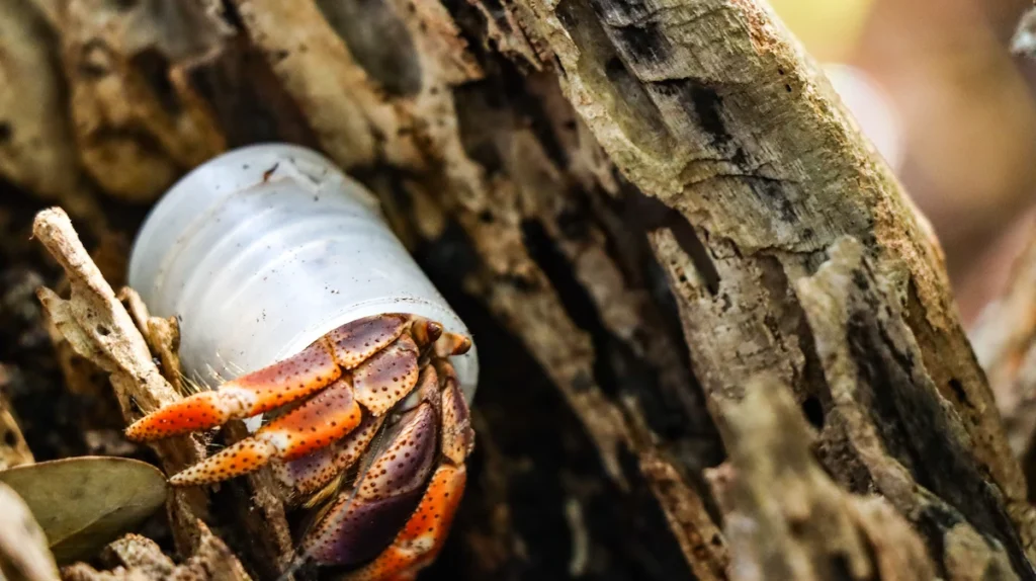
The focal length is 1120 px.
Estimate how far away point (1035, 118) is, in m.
0.163
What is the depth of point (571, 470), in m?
0.177
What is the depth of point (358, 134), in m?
0.160
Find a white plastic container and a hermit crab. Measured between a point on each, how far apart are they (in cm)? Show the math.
White plastic container: at (275, 262), depth ≈ 13.2 cm
Hermit crab: at (313, 352), depth ≈ 12.3 cm
Offset in the image plane ≈ 1.2 cm
Depth offset = 13.2 - 12.3 = 0.9 cm
Distance = √(offset in the image plane² + depth offset²) = √(1.2² + 0.9²) = 1.5 cm
